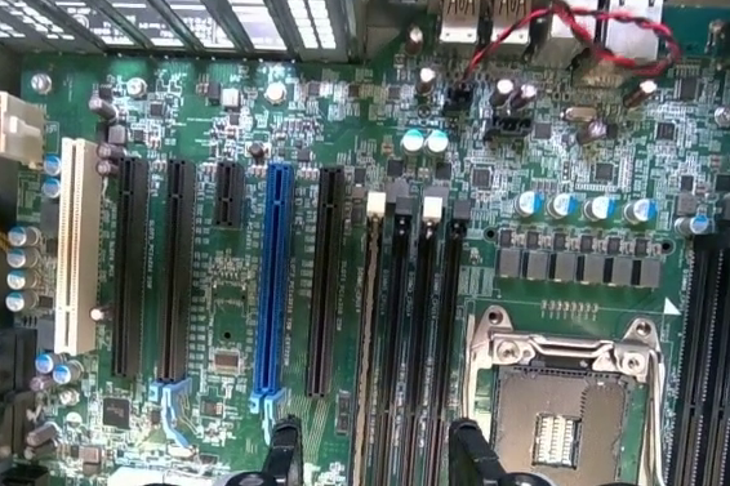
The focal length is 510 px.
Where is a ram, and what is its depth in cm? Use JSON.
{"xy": [364, 361], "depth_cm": 20.3}
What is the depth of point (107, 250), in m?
0.213
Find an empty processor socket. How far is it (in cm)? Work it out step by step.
Position in the image: (561, 408)
Opposite edges: (493, 425), (621, 440)
Apparent size = sqrt((621 - 493)**2 + (440 - 425)**2) = 129 px
True size ~ 5.0 cm
Distance = focal length * true size / apparent size = 510 * 5.0 / 129 = 19.8 cm
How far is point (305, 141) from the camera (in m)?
0.203
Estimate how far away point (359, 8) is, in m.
0.168
